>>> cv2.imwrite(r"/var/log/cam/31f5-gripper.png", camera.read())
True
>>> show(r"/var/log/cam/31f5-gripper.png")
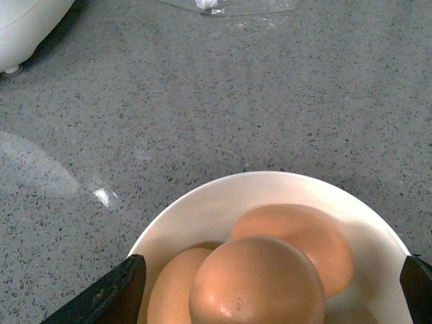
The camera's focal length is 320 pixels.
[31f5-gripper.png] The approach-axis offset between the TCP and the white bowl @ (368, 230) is 3 cm.
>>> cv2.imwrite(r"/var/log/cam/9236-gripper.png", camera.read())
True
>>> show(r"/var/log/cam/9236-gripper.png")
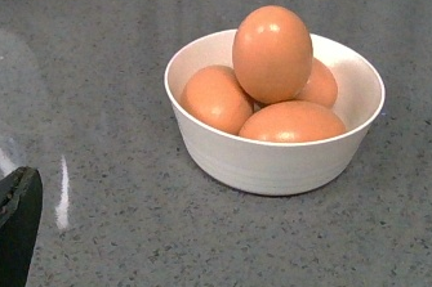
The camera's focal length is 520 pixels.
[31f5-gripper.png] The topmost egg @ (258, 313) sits 2 cm from the gripper's fingertips.
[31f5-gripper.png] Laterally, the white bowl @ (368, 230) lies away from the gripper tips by 4 cm right.
